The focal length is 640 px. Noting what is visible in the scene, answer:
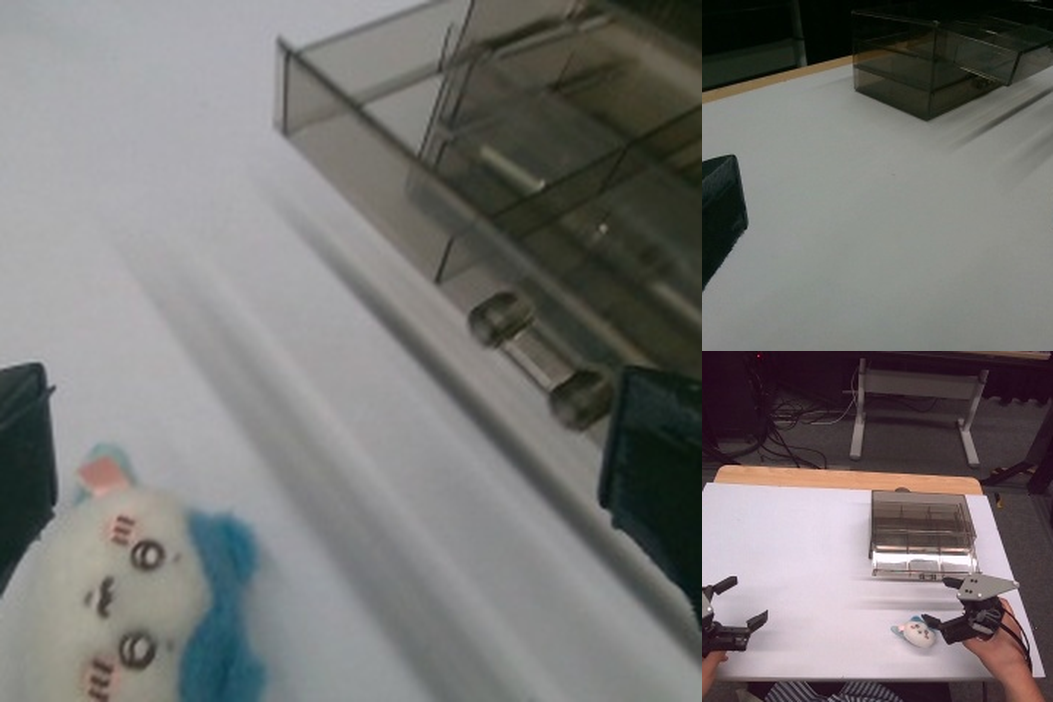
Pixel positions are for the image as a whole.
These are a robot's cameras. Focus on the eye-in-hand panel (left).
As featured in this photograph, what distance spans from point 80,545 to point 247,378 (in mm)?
89

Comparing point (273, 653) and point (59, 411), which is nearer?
point (273, 653)

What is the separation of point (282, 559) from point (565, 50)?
0.631ft

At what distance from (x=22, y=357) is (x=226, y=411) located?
2.91 inches

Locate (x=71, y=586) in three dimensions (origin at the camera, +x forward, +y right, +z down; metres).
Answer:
(0.137, -0.063, 0.054)

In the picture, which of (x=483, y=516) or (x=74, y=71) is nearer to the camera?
(x=483, y=516)

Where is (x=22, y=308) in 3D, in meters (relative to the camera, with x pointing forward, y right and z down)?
(0.219, -0.120, -0.016)

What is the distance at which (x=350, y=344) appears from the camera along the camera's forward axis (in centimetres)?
23.8

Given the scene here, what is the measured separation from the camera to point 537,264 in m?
0.143

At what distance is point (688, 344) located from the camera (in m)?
0.220

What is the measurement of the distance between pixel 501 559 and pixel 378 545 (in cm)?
3.8

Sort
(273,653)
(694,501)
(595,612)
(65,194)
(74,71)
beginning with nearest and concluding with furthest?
(694,501)
(273,653)
(595,612)
(65,194)
(74,71)

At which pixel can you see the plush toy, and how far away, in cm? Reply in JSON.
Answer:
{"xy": [121, 601], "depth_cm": 13.7}

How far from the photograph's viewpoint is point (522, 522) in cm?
20.8

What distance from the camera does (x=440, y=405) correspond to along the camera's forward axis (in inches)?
9.01

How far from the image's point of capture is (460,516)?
205 mm

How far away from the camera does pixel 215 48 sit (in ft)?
1.130

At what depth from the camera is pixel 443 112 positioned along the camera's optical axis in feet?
0.844
